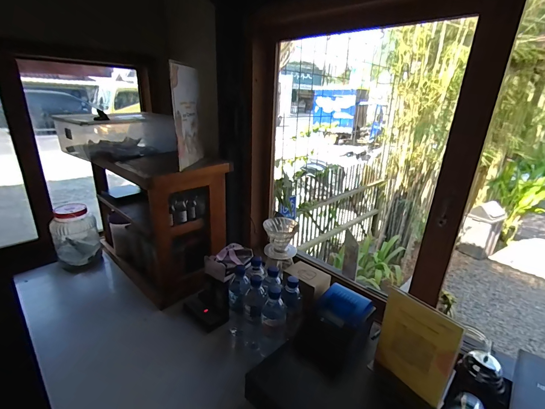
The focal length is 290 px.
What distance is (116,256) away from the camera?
1.190m

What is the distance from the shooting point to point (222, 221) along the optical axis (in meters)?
1.044

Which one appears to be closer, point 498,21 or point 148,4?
point 498,21

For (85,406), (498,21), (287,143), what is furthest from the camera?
(287,143)

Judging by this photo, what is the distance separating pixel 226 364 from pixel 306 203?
1912mm

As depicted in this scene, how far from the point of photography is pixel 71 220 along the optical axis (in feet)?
3.482

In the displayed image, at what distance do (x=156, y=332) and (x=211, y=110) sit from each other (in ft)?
3.316

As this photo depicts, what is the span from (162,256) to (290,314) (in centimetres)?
47.5

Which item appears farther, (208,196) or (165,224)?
(208,196)

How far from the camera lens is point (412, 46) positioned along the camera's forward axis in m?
2.397

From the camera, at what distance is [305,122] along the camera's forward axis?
8.882 ft

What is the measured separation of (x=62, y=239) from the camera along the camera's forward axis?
1.093m

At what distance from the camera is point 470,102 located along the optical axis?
24.54 inches

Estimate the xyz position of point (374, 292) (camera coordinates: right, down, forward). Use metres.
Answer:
(0.339, 0.291, 0.948)

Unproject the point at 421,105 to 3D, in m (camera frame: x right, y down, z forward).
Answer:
(1.240, -0.825, 2.375)

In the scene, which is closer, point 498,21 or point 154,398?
point 498,21

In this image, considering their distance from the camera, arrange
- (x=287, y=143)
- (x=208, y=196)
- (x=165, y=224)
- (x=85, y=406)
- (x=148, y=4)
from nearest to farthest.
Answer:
(x=85, y=406) < (x=165, y=224) < (x=208, y=196) < (x=148, y=4) < (x=287, y=143)

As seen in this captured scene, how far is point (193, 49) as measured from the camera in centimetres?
125.6

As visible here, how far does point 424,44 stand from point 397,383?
8.625ft

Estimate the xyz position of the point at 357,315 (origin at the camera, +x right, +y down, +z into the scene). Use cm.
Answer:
(20.6, 26.7, 69.1)

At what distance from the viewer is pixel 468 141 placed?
645 millimetres

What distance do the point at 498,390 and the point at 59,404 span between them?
103.2cm

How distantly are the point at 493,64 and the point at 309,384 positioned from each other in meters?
0.777
